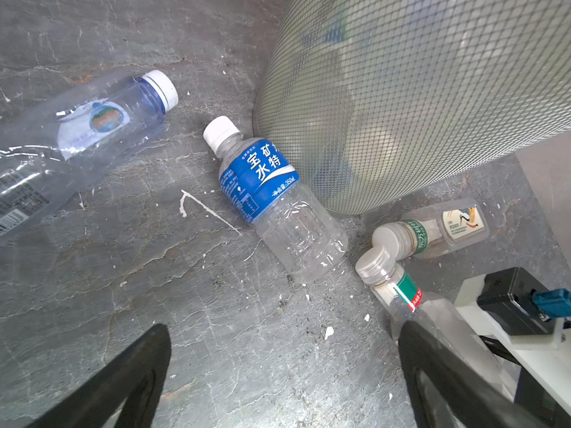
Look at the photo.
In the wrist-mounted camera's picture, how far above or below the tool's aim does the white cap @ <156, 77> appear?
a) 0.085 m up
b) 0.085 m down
a)

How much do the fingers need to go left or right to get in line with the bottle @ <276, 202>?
0.007 m to the left

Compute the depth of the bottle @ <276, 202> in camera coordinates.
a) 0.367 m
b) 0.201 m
b)

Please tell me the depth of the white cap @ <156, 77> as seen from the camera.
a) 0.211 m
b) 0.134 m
a)

